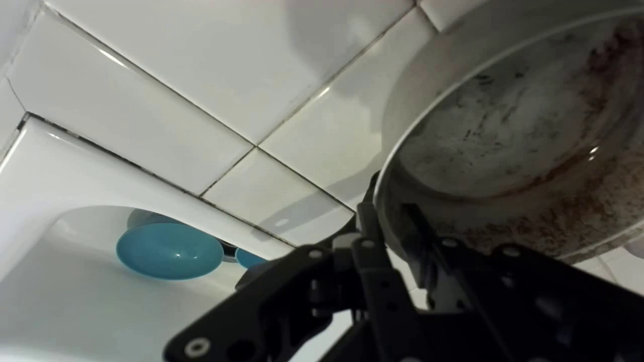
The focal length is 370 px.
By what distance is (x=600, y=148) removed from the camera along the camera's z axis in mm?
218

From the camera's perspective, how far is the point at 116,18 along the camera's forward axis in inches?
6.16

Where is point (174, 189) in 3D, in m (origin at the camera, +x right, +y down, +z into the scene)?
(-0.093, 0.004, 0.229)

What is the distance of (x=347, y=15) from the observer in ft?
0.540

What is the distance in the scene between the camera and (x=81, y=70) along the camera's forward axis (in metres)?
0.171

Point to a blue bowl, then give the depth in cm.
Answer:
[171, 251], 55.0 cm

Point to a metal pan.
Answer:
[503,120]

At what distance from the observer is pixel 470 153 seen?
0.737ft

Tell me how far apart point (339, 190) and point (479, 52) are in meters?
0.134

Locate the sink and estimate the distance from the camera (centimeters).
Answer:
[91,171], 21.0 centimeters

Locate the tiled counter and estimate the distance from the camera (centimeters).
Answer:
[312, 141], 21.4 centimeters

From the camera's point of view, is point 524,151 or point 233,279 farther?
point 233,279

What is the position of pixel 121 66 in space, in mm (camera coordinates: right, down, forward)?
(-94, -55, 171)

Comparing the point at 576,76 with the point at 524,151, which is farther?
the point at 524,151

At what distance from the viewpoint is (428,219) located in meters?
0.234

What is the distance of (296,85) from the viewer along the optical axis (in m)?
0.187

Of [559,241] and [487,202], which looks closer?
[559,241]

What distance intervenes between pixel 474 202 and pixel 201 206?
18.0 centimetres

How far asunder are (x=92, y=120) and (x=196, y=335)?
153 millimetres

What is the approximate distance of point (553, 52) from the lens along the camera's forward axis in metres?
0.180

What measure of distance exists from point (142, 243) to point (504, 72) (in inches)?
19.92
